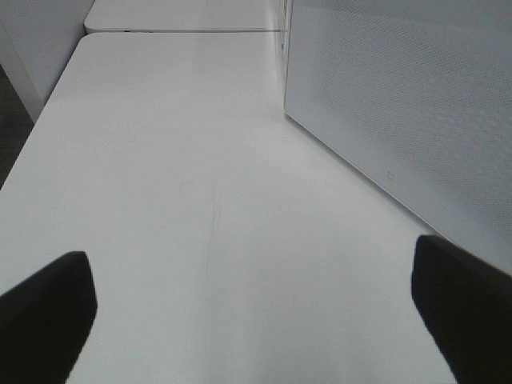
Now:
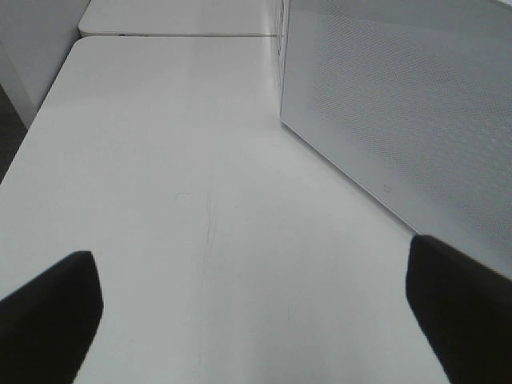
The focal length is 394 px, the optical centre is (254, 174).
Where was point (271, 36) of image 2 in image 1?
[274, 31]
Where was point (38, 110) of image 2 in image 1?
[44, 104]
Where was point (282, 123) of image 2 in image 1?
[287, 115]
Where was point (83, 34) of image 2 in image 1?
[89, 31]
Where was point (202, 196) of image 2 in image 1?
[207, 190]
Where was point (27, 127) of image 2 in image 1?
[34, 121]
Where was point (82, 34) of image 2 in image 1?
[88, 31]
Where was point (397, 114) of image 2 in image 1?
[401, 106]
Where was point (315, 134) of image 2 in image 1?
[320, 128]
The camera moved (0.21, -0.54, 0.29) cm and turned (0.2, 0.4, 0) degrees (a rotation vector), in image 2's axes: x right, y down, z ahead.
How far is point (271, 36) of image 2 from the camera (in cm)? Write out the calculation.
Match in image 1: (274, 31)
Lens distortion: small
Without the rotation = (274, 31) rotated by (-0.2, -0.4, 0) degrees = (271, 33)
Shift in y = 33 - 36 = -3 px, too small to triangulate
Estimated depth ≈ 69.9 cm
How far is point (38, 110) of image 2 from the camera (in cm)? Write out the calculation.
Match in image 1: (44, 104)
Lens distortion: small
Without the rotation = (44, 104) rotated by (-0.2, -0.4, 0) degrees = (41, 105)
Shift in y = 105 - 110 = -5 px, too small to triangulate
Estimated depth ≈ 56.9 cm
